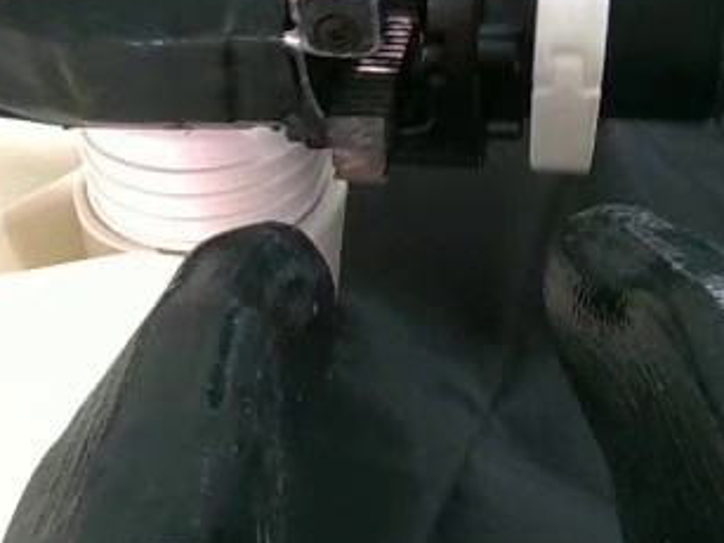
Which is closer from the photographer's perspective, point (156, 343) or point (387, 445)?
point (156, 343)

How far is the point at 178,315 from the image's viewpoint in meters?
0.08

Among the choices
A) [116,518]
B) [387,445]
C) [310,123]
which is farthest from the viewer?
[387,445]

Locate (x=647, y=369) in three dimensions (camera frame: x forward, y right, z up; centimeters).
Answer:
(7.5, 2.2, -0.7)

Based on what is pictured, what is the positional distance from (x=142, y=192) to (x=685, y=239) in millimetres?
99

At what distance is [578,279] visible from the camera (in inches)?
3.49

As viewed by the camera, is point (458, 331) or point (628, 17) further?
point (458, 331)

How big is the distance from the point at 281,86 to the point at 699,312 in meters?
0.07

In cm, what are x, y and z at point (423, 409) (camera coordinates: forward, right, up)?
(21.2, 1.3, -3.0)

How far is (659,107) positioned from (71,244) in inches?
4.17

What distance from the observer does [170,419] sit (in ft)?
0.21

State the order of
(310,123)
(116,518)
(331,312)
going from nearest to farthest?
(116,518)
(331,312)
(310,123)

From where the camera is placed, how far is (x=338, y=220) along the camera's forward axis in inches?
7.53

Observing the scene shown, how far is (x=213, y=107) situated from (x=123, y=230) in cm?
4.2

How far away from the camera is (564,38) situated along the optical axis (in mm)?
130

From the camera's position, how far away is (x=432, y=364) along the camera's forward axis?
0.22m

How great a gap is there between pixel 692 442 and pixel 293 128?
3.30 inches

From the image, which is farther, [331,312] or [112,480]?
[331,312]

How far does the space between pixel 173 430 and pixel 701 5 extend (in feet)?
0.32

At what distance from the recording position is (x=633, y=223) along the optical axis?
89 mm

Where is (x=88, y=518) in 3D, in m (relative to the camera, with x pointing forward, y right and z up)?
(0.061, -0.017, -0.015)

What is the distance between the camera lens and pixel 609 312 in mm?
82

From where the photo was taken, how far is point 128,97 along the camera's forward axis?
133 millimetres
